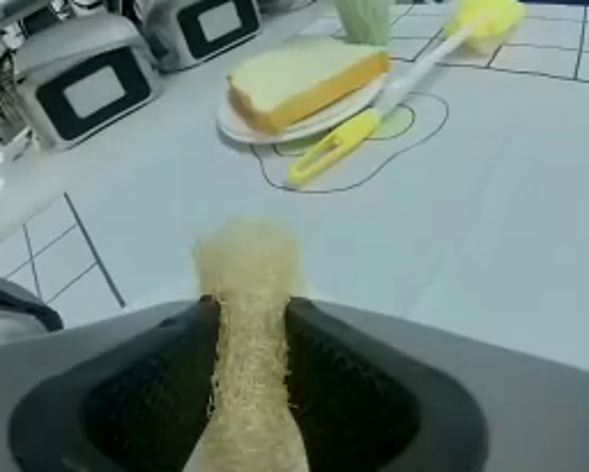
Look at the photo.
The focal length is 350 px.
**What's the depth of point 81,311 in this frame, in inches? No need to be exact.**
8 inches

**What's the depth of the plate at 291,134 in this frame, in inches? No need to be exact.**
9 inches

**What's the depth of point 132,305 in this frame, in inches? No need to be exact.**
8 inches

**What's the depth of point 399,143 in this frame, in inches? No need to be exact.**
9 inches

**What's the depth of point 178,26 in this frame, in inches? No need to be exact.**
29 inches

